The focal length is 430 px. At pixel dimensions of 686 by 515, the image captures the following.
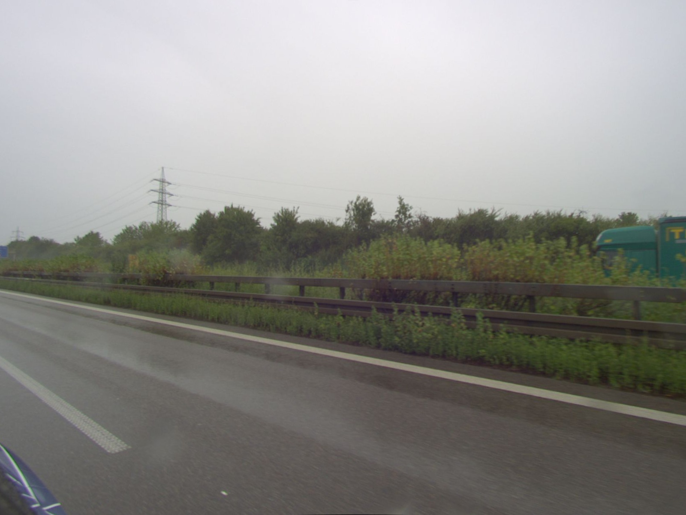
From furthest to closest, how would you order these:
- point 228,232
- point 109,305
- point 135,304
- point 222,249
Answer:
point 222,249 → point 228,232 → point 109,305 → point 135,304

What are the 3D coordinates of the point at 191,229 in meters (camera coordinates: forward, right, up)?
(64.53, -22.65, 4.10)

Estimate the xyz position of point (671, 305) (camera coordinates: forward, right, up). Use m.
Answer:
(5.31, 4.17, -0.59)

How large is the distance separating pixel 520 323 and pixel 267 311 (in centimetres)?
580

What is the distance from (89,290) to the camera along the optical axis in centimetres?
1805

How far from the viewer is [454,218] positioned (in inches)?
1482

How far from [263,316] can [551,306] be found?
6.12 meters

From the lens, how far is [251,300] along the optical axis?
10.7 m

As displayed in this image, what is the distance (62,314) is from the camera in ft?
44.5

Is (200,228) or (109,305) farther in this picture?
(200,228)

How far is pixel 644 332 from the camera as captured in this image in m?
5.12

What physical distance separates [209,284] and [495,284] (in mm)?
8818

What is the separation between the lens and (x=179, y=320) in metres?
12.1

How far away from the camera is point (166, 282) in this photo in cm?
1442

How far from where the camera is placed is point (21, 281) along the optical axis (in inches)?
1050

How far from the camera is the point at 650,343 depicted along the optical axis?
5.00m

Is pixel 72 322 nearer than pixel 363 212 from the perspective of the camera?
Yes

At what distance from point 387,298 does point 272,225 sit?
42159 millimetres

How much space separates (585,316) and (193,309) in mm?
9788

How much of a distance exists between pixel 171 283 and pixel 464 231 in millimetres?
27060

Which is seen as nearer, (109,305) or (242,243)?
(109,305)

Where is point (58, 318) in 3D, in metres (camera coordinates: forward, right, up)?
(12.21, -7.94, -1.66)

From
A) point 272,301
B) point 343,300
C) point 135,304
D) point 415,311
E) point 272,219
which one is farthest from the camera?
point 272,219
